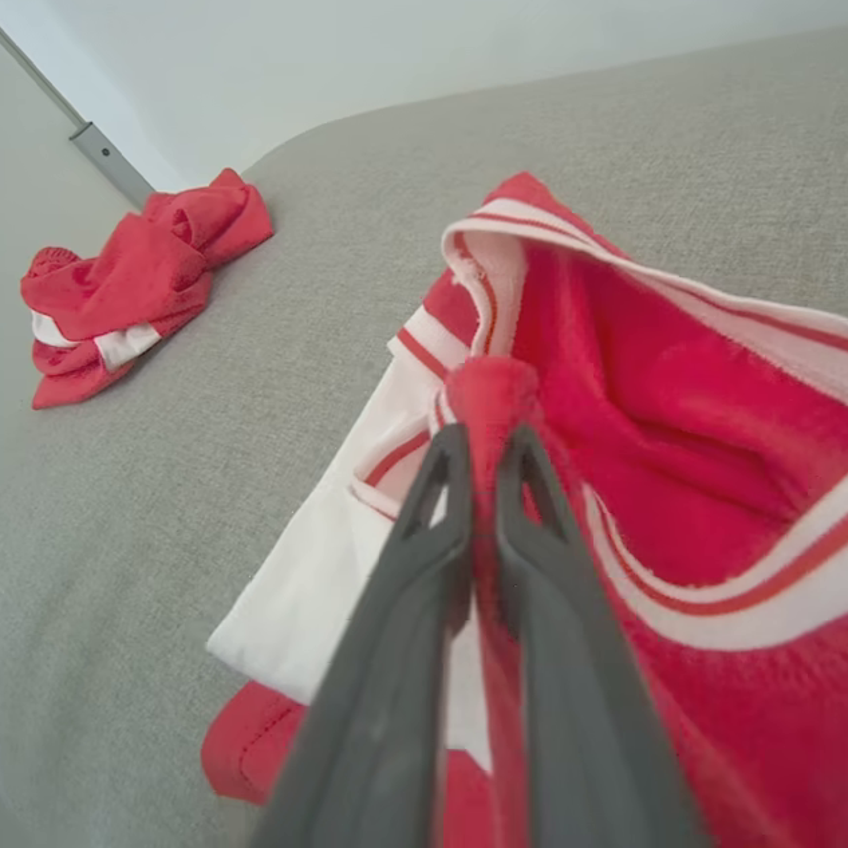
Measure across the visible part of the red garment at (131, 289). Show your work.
Real size ~ 15.5 cm
Endpoints: (35, 339), (269, 220)
Apparent size = sqrt((269 - 35)**2 + (339 - 220)**2) = 263 px
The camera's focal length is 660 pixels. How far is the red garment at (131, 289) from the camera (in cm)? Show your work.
Depth = focal length * real size / apparent size = 660 * 15.5 / 263 = 38.9 cm
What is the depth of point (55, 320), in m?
0.369
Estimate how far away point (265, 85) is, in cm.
77.7
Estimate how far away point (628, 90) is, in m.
0.338
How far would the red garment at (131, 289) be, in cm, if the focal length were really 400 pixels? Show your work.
Depth = focal length * real size / apparent size = 400 * 15.5 / 263 = 23.6 cm
